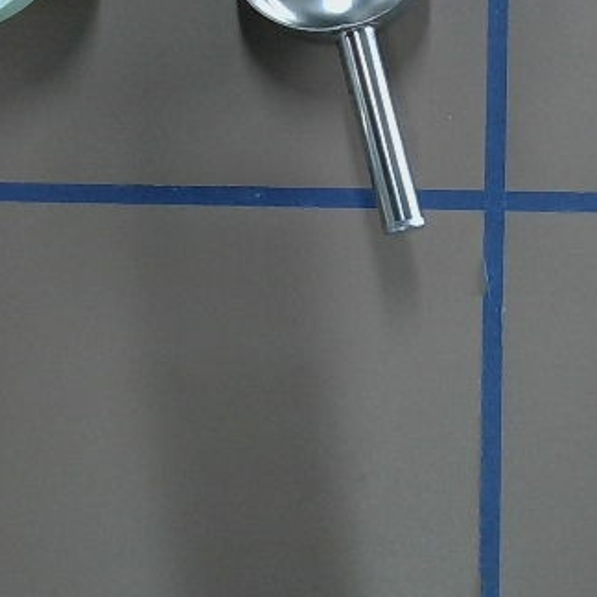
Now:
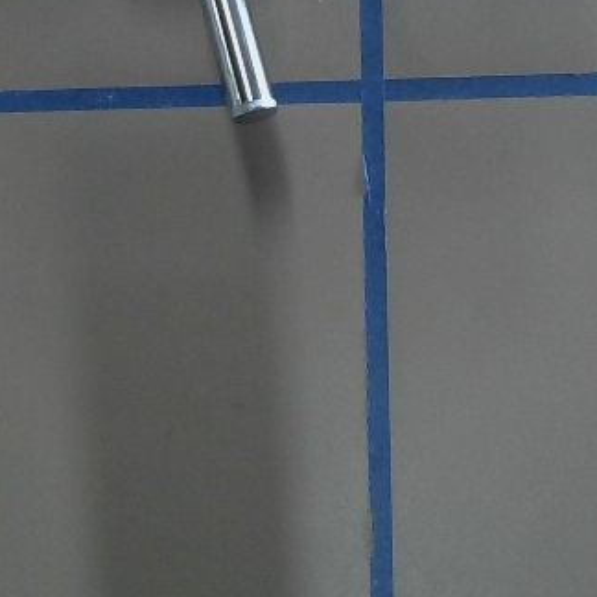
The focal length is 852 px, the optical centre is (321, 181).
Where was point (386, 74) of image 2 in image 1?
[507, 186]
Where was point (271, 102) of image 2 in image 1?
[420, 220]
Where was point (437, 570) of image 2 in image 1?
out of view
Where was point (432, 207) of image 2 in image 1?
[545, 308]
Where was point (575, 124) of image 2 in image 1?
out of view
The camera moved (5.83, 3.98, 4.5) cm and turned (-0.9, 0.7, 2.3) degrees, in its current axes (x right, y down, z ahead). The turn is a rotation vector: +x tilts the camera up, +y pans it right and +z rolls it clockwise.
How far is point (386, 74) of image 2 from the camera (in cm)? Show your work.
Same point in image 1: (507, 186)
Lens distortion: small
Corrected for the turn = (507, 186) rotated by (0.9, -0.7, -2.3) degrees = (496, 165)
Parallax in x = 496 - 386 = 110 px
Pixels from centre = 496 - 321 = 175 px
Depth = (focal length * move right - pixels from centre * move ahead) / parallax = (852 * 5.83 - 175 * 4.5) / 110 = (4967.16 - 787.5) / 110 = 4179.66 / 110 = 38.0 cm
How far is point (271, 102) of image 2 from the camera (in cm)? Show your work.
Same point in image 1: (420, 220)
Lens distortion: small
Corrected for the turn = (420, 220) rotated by (0.9, -0.7, -2.3) degrees = (411, 203)
Parallax in x = 411 - 271 = 140 px
Pixels from centre = 411 - 321 = 90 px
Depth = (focal length * move right - pixels from centre * move ahead) / parallax = (852 * 5.83 - 90 * 4.5) / 140 = (4967.16 - 405) / 140 = 4562.16 / 140 = 32.6 cm
